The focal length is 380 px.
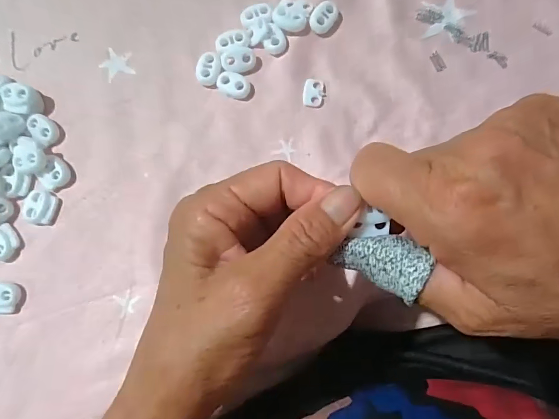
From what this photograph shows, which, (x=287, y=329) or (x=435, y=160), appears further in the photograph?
(x=287, y=329)

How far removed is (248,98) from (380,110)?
8.4cm

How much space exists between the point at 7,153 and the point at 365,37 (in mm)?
240

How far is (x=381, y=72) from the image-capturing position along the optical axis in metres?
0.242

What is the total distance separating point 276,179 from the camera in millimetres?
166

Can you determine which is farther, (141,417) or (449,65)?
(449,65)

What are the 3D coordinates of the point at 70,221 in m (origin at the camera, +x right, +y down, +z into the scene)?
(-0.131, 0.007, 0.236)

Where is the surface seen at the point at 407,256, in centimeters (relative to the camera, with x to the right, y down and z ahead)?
(5.0, 1.8, 14.8)

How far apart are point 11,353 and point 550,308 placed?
0.901 ft

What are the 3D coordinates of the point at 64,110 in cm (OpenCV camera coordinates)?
(-14.2, -6.5, 24.9)

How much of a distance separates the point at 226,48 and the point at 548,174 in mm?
197

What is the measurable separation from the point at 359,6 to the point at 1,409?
332mm

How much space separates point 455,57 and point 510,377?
0.208 m

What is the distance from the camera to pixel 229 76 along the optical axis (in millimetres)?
242

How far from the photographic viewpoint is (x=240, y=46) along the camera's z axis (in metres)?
0.246

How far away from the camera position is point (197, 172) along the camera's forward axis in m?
0.238

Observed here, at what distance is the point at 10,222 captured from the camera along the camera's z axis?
0.236 metres

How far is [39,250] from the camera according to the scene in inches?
9.23

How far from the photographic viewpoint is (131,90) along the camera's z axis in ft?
0.818

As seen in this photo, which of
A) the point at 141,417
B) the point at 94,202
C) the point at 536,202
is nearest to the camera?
the point at 536,202

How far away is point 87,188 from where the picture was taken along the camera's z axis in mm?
239

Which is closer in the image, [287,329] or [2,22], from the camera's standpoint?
[287,329]

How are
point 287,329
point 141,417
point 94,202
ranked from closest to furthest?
point 141,417 < point 287,329 < point 94,202
